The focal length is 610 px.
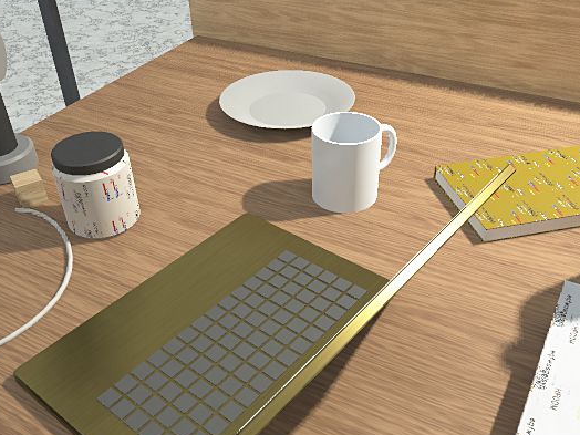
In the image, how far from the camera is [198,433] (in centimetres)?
50.2

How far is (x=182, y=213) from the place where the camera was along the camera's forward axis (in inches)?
30.83

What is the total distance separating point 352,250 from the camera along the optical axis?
713mm

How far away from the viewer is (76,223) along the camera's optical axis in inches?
28.60

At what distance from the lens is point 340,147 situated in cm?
72.2

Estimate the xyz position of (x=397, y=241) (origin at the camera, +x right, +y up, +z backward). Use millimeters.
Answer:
(128, -29, -725)

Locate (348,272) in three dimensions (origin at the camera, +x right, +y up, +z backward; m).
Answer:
(0.063, -0.060, -0.663)

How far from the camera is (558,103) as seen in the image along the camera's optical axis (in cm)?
101.2

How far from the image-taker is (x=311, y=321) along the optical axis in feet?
1.981

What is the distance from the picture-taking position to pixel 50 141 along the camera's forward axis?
0.948 m

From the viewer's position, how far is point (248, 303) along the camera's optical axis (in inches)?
24.65
